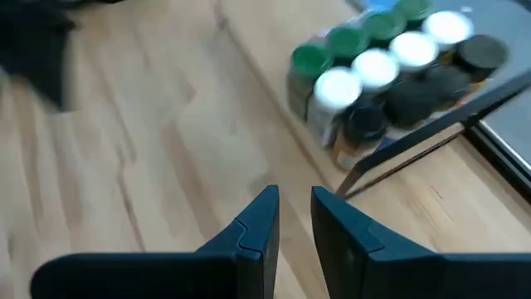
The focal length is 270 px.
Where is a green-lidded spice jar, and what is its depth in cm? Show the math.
Position in the image: (384, 24)
Edge pixels: (368, 35), (405, 20)
Size in pixels = sqrt((405 - 368)^2 + (35 - 20)^2) = 40 px
Real size: about 4.6 cm
Depth = focal length * real size / size in pixels = 270 * 4.6 / 40 = 31.1 cm
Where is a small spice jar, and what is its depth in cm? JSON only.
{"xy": [338, 84], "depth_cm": 27.3}
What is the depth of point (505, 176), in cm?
36.9
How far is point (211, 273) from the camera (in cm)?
3.5
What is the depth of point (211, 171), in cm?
41.3
